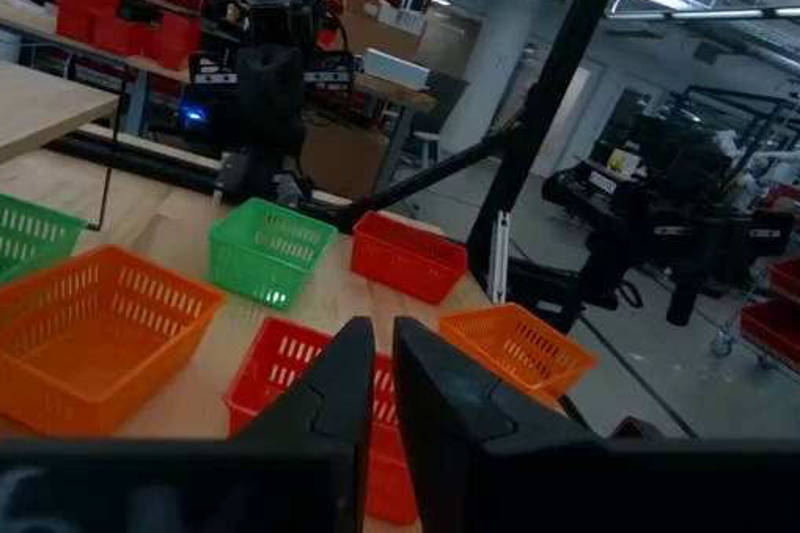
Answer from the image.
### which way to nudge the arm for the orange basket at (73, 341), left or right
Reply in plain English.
To grasp the orange basket at (73, 341), the jaws have to slide left.

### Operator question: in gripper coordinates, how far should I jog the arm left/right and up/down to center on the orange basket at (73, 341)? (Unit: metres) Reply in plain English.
To line the gripper up with the orange basket at (73, 341) in its own frame, it should move 0.215 meters left and 0.137 meters down.

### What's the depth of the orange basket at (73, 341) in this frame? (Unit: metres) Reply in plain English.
Seen from the camera, the orange basket at (73, 341) lies at a depth of 0.382 meters.

